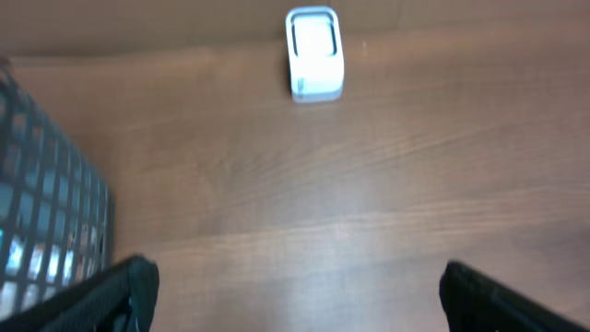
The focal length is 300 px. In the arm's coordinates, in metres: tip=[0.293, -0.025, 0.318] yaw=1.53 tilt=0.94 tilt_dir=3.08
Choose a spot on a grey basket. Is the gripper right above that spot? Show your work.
Grey basket: pixel (56, 197)
Spot straight below the gripper: (286, 311)
Offset right in the image: about -0.226 m
Offset up in the image: about 0.092 m
Image right, in the arm's axes = (cos(yaw), sin(yaw)) = (cos(1.53), sin(1.53)) = (0.041, 0.999)
Image up, in the arm's axes = (-sin(yaw), cos(yaw)) = (-0.999, 0.041)
Move = offset right * image right + offset up * image up = -0.226 * (0.041, 0.999) + 0.092 * (-0.999, 0.041) = (-0.101, -0.222) m
Target = tip + move = (0.293, -0.025) + (-0.101, -0.222) = (0.192, -0.247) m
Length of the move = sqrt((-0.101)^2 + (-0.222)^2) = 0.244 m
Lined up (within 0.02 m)? 0.244 >= 0.02, so no
